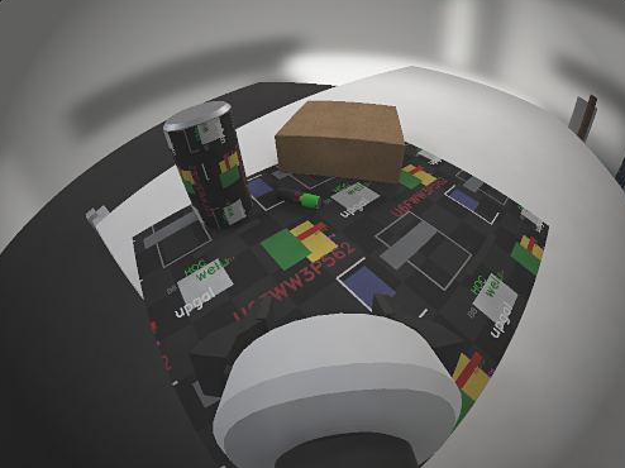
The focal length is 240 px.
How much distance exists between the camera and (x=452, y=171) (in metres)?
0.319

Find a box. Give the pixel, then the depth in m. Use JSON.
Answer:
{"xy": [343, 142], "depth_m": 0.271}

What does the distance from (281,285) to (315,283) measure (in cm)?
2.9

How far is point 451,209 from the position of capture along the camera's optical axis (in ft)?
0.848

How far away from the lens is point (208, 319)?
0.585ft

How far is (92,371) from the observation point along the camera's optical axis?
0.799 m

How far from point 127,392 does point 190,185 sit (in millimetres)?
1258

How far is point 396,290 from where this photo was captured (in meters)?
0.191

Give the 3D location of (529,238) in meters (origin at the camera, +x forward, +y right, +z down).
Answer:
(0.218, 0.268, 0.005)

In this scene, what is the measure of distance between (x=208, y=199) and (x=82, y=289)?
1.874 metres

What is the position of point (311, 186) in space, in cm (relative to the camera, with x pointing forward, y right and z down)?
(29.7, -0.1, -5.8)

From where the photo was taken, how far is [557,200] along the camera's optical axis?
0.272 meters

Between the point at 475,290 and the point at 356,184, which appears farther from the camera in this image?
the point at 356,184

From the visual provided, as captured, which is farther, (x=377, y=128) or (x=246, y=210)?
(x=377, y=128)

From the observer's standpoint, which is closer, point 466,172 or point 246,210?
point 246,210

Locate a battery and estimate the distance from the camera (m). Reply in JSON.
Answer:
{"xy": [299, 197], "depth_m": 0.262}

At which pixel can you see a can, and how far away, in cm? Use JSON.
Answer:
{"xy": [210, 163], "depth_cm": 19.4}

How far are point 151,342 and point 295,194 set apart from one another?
1220mm

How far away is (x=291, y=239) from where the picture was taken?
0.775 feet

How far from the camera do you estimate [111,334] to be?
3.189 ft
